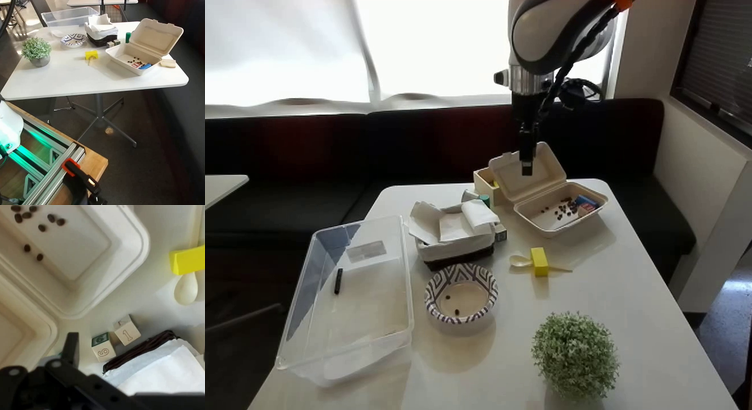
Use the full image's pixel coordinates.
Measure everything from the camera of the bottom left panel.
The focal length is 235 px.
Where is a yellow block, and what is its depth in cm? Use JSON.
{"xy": [195, 258], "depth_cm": 31.0}
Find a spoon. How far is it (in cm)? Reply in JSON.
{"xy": [186, 290], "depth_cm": 35.0}
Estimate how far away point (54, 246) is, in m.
0.329
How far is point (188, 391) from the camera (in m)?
0.290
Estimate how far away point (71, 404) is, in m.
0.097
